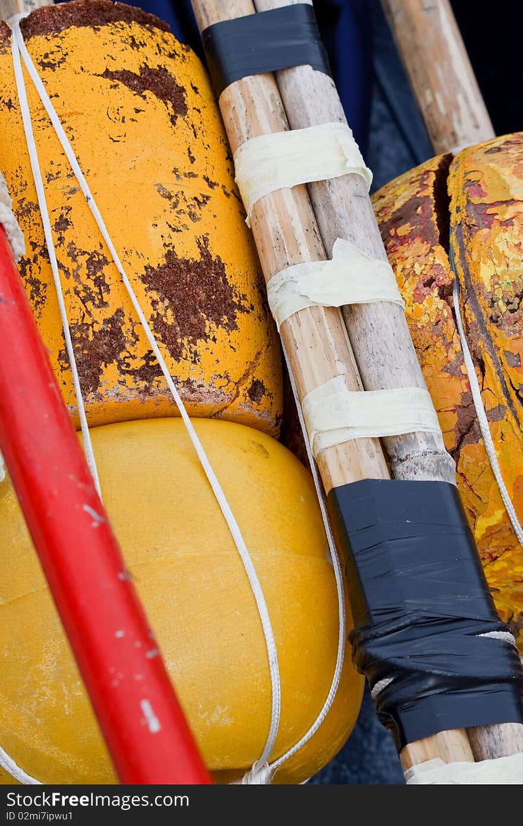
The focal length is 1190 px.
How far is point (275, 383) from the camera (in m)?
0.673
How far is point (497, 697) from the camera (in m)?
0.565
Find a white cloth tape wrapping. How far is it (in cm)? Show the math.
Pixel: (333, 283)
Opposite edges: (267, 294), (393, 273)
Apparent size = √((393 − 267)² + (294 − 273)²) = 128 px
Actual size ≈ 6.8 cm
Depth = focal length × actual size ÷ apparent size = 1190 × 6.8 ÷ 128 = 63.2 cm
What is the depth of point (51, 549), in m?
0.445
